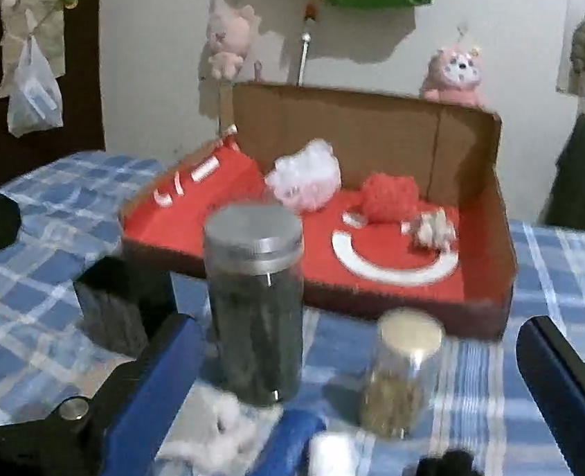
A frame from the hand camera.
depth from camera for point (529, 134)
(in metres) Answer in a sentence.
Point (529, 134) lies at roughly 1.20 metres from the camera.
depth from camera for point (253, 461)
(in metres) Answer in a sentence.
Point (253, 461) lies at roughly 0.24 metres from the camera.
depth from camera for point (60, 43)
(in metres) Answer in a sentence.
Point (60, 43) lies at roughly 1.33 metres from the camera.
